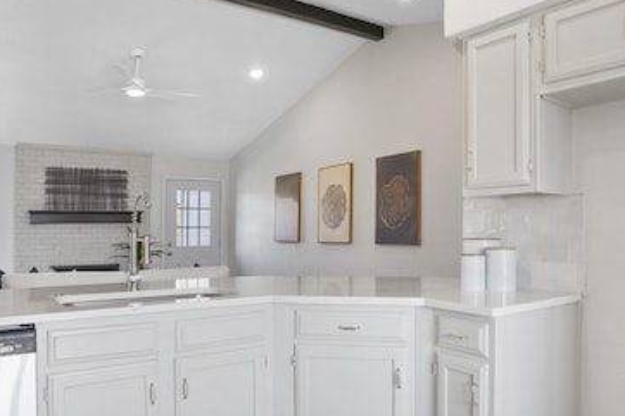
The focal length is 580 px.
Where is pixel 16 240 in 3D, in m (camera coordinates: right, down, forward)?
(-3.96, 0.45, 7.87)

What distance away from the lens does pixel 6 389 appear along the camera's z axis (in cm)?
202

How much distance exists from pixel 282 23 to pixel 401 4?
1435mm

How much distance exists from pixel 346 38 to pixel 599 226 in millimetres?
4156

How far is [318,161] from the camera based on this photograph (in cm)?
695

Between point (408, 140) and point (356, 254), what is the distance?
1.38 metres

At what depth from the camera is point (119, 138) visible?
808 cm

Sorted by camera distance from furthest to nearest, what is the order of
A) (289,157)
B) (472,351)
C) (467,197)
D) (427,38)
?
1. (289,157)
2. (427,38)
3. (467,197)
4. (472,351)

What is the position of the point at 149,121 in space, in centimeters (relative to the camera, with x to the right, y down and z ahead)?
(-212, -111, 772)

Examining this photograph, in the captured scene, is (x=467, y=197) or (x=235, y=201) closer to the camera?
(x=467, y=197)

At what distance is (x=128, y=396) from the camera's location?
2259 millimetres

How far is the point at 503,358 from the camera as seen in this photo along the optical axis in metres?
2.25

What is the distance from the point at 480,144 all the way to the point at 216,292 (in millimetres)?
1451

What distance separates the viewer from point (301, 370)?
103 inches

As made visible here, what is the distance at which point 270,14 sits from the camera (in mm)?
5503

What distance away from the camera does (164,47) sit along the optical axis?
5.97m

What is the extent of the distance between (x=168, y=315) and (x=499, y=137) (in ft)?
5.47

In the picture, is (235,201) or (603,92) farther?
(235,201)

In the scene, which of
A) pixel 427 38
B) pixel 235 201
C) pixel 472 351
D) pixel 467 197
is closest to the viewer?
pixel 472 351

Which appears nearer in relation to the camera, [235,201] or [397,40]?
[397,40]

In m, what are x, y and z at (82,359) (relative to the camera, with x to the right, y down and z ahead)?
(-0.87, 0.58, 2.19)

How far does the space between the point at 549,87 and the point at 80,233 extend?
285 inches

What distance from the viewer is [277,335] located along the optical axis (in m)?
2.67
